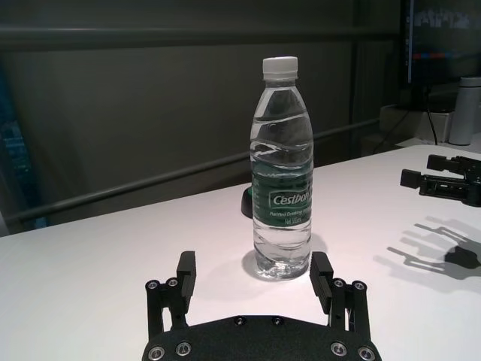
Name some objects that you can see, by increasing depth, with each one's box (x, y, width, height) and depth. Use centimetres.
small black object: [142, 251, 240, 110], 10.1 cm
clear plastic water bottle: [250, 56, 63, 222], 27.3 cm
small black object: [401, 155, 80, 52], 28.4 cm
small black object: [241, 187, 12, 32], 46.4 cm
gray tumbler: [449, 77, 32, 68], 96.4 cm
black computer monitor: [401, 0, 80, 87], 101.2 cm
white box: [380, 105, 74, 37], 109.7 cm

